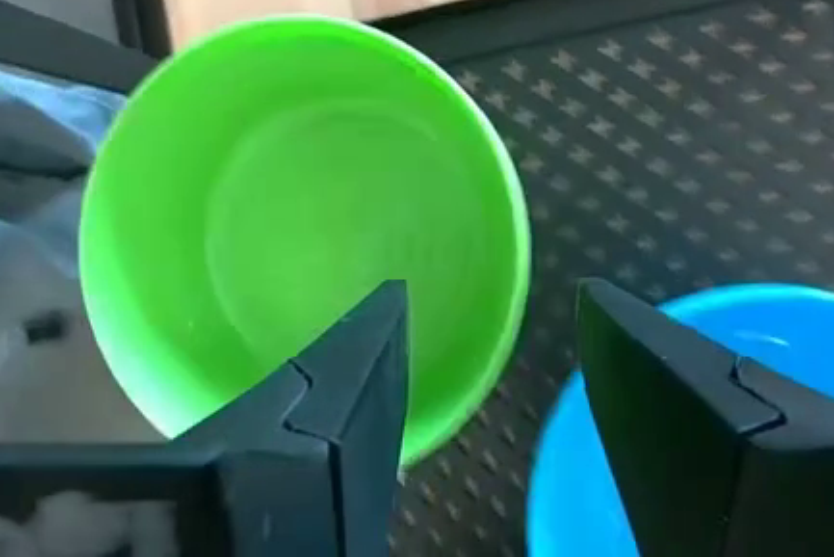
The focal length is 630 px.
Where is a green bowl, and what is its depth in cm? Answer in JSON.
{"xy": [303, 174], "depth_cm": 20.7}
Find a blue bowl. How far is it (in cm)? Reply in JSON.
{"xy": [833, 342], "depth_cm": 15.8}
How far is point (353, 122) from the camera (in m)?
0.203
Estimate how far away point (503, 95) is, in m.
0.210
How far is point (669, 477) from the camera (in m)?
0.075
